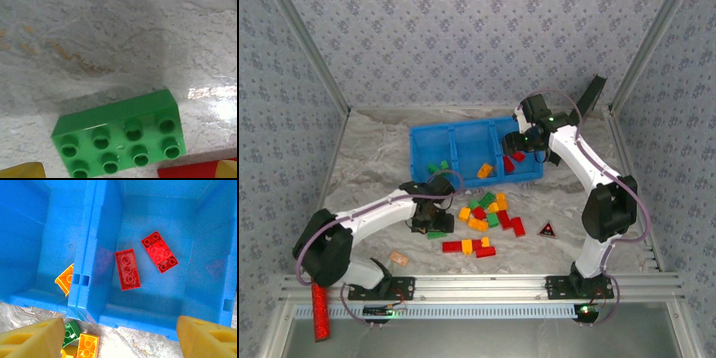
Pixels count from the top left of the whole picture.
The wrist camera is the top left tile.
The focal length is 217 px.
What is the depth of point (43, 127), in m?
0.124
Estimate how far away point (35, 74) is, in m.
0.111
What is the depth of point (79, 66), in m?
0.111
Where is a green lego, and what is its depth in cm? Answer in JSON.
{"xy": [119, 141], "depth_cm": 11.0}
